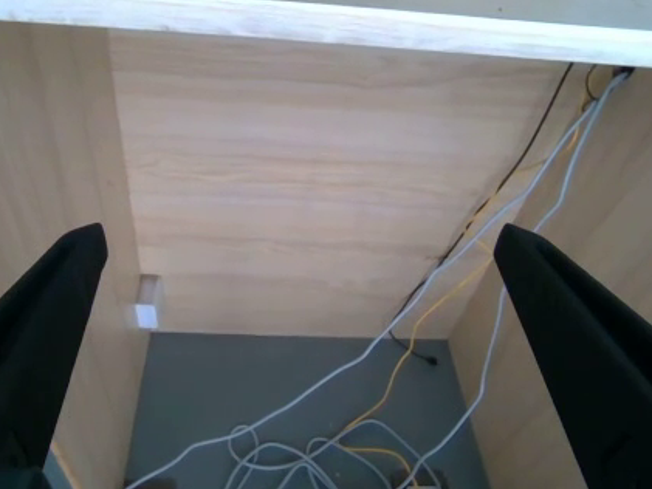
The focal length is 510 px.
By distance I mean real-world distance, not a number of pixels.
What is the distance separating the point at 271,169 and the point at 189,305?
392 millimetres

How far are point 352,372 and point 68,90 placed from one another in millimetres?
846

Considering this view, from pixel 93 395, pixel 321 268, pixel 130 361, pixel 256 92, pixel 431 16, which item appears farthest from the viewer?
pixel 321 268

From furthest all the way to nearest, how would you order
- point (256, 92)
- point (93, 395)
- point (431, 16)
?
1. point (256, 92)
2. point (93, 395)
3. point (431, 16)

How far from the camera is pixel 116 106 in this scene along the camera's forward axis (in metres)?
0.764

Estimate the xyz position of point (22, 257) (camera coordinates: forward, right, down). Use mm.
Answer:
(435, -267, 12)

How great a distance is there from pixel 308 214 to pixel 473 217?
0.308m

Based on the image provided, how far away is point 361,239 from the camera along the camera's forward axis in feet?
3.358

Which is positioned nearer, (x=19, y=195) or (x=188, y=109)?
(x=19, y=195)

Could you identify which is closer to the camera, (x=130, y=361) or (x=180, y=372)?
(x=130, y=361)

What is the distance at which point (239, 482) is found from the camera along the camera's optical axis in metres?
0.990

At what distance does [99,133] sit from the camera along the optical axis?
67.5cm

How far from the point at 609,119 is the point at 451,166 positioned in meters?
0.230

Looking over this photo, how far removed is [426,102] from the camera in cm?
83.7

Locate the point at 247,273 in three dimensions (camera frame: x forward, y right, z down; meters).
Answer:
(1.050, -0.159, 0.061)

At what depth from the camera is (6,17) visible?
21.7 centimetres

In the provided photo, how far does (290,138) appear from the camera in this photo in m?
0.848

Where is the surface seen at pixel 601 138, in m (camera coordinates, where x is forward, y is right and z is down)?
(0.836, 0.409, -0.157)

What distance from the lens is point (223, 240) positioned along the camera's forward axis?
98.0 centimetres

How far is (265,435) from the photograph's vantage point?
1054mm

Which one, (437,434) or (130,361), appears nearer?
(130,361)

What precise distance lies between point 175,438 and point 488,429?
24.96 inches

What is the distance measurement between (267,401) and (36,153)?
776 mm
